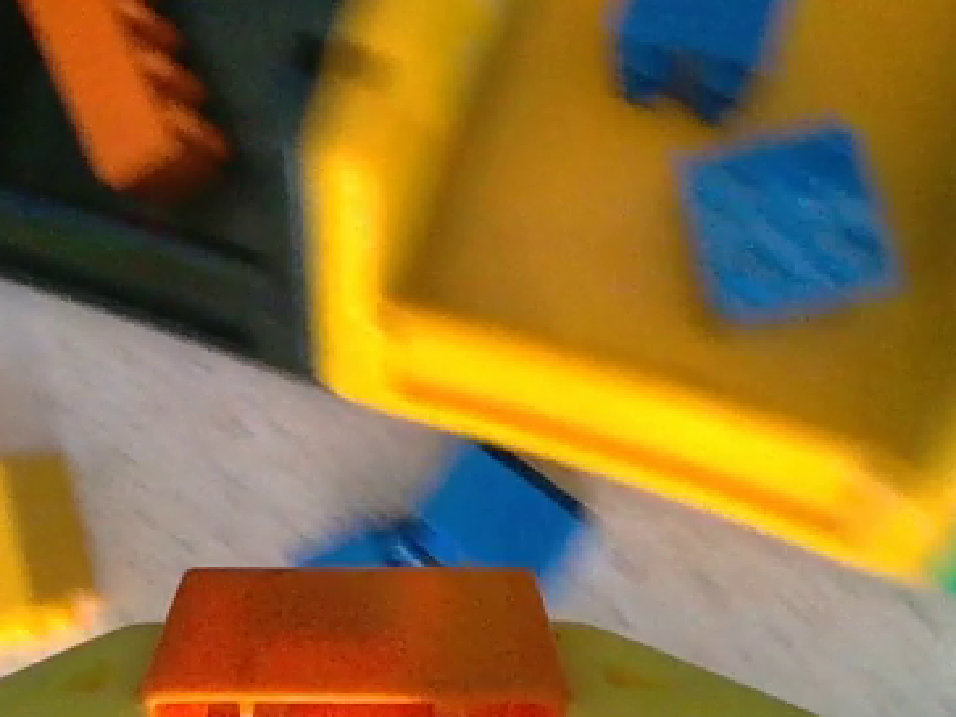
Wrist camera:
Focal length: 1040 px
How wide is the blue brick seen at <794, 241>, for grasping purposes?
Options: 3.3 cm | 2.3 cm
3.3 cm

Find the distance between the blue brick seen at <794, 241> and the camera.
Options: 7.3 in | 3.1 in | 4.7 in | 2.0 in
7.3 in

